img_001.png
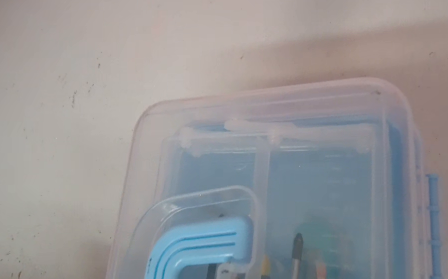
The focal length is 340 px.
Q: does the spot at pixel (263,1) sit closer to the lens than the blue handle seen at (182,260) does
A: No
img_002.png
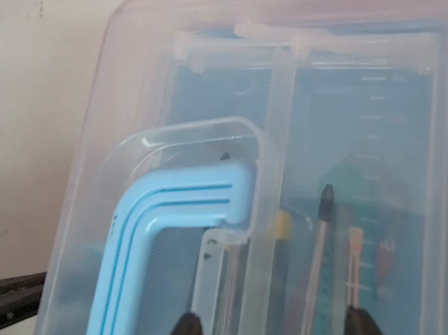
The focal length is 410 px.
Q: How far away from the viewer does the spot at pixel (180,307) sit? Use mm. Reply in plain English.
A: 148 millimeters, roughly.
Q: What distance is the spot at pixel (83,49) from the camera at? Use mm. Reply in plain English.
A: The spot at pixel (83,49) sits about 363 millimeters away.
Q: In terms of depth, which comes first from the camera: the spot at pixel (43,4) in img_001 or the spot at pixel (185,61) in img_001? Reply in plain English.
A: The spot at pixel (185,61) in img_001, it seems.
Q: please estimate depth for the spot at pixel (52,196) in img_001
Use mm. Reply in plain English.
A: The depth is 386 millimeters.
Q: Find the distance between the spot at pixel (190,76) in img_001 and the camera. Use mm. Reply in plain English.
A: Roughly 358 millimeters from the viewpoint.
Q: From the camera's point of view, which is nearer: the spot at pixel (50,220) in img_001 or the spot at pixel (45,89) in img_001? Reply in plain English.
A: The spot at pixel (50,220) in img_001, it seems.
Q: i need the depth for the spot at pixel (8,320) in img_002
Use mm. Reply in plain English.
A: Roughly 216 millimeters from the viewpoint.
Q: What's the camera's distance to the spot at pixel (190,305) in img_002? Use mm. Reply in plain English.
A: The spot at pixel (190,305) in img_002 sits about 143 millimeters away.
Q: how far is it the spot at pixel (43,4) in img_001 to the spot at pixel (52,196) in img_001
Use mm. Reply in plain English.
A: They're about 312 millimeters apart.
